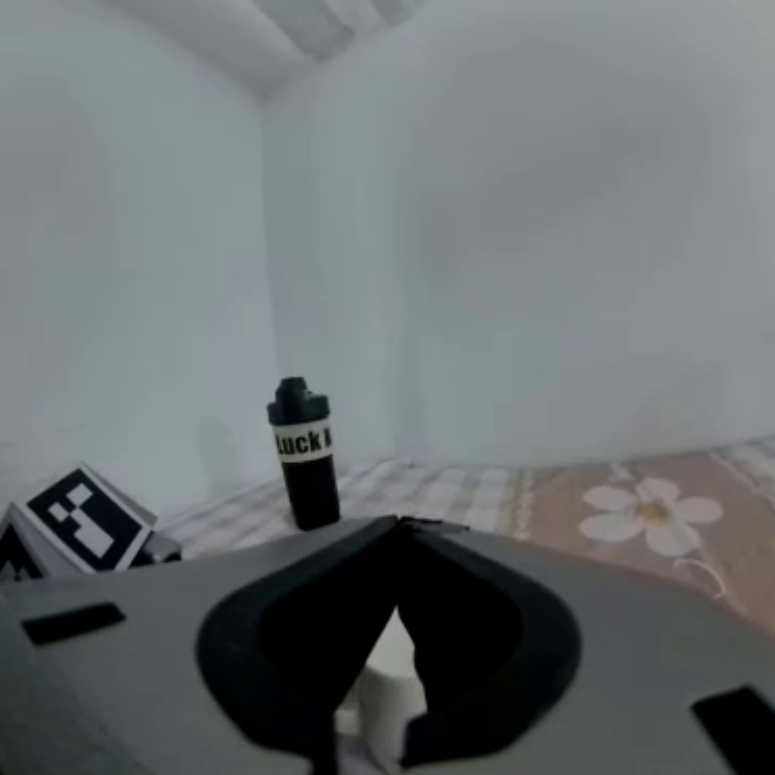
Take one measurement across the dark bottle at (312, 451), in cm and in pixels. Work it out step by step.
Actual size: about 7.5 cm
Edges: (279, 458), (332, 447)
Size in pixels = sqrt((332 - 279)^2 + (458 - 447)^2) = 54 px
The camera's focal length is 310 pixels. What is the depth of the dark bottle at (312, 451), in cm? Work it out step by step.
Distance = focal length * actual size / size in pixels = 310 * 7.5 / 54 = 43.1 cm
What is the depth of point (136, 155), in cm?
48.7
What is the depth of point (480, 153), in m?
0.537
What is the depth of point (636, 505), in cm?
31.9
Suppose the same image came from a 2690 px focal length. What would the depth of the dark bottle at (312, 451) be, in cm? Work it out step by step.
Distance = focal length * actual size / size in pixels = 2690 * 7.5 / 54 = 373.6 cm
